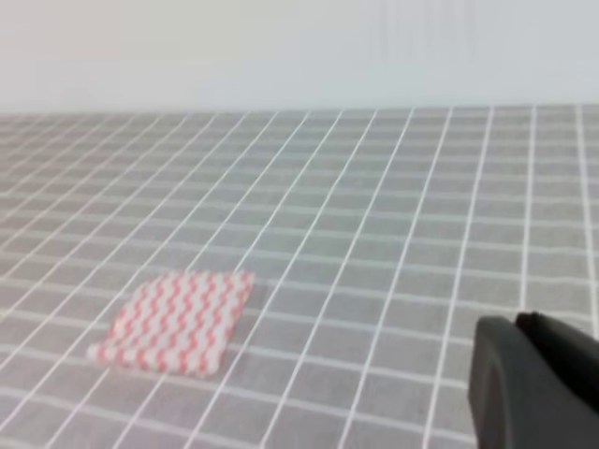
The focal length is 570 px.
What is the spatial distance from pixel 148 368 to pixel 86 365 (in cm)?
4.9

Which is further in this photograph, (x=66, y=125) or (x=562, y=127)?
(x=66, y=125)

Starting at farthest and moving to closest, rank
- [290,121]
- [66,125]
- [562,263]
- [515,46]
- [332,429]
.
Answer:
1. [66,125]
2. [290,121]
3. [515,46]
4. [562,263]
5. [332,429]

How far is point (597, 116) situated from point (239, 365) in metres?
0.46

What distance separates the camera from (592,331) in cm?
37.4

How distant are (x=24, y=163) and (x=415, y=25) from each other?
0.50 meters

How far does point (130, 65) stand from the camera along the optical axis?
74.2 centimetres

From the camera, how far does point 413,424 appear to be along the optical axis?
1.112ft

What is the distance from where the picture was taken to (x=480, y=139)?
596 millimetres

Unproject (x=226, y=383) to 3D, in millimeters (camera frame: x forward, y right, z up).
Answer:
(385, -43, -97)

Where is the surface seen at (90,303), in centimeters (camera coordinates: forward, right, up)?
(47.9, -16.7, -5.3)

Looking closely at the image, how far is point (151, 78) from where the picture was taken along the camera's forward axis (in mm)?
747

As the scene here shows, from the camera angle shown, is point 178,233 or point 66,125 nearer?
point 178,233

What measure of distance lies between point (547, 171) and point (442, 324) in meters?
0.22

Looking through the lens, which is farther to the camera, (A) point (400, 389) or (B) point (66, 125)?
(B) point (66, 125)

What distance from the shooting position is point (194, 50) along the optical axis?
0.70m

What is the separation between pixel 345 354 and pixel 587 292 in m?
0.18

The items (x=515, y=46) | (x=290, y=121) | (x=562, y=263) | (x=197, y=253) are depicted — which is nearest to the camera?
(x=562, y=263)

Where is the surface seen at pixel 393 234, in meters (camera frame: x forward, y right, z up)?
(0.491, 0.090, 0.006)

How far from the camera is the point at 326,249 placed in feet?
1.61

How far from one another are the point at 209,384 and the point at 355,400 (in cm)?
9.9

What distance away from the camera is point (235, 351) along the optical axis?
1.334 feet

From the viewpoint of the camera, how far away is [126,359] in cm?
41.6
